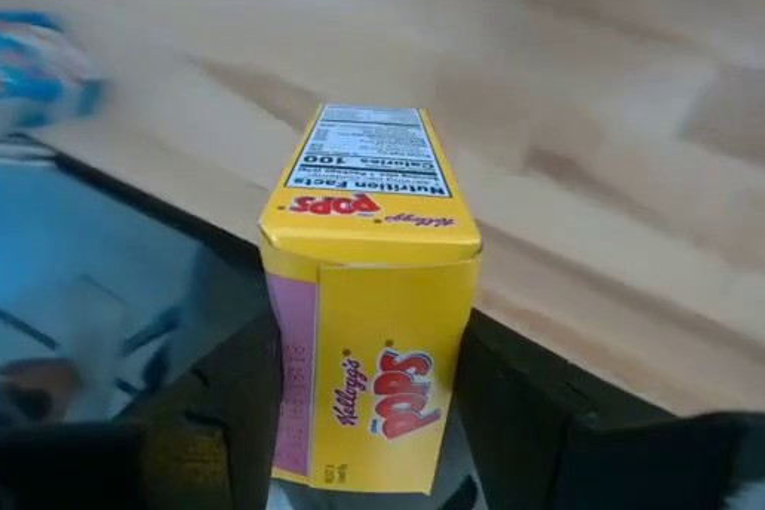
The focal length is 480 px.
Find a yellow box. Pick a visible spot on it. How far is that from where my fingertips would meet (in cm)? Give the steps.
Where the fingertips would meet: pixel (371, 327), depth ≈ 10.9 cm
Yellow box: pixel (371, 297), depth ≈ 8.9 cm
Ahead = object depth - fingertip depth = 8.9 - 10.9 = -2.0 cm
Right of the fingertips ≈ -0.2 cm
Down from the fingertips ≈ -0.9 cm
Total distance = √(ahead² + right² + down²) = √((-2.0)² + (-0.2)² + (-0.9)²) = 2.2 cm
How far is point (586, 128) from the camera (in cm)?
26.8
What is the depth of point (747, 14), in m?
0.223
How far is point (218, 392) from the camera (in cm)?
6.7
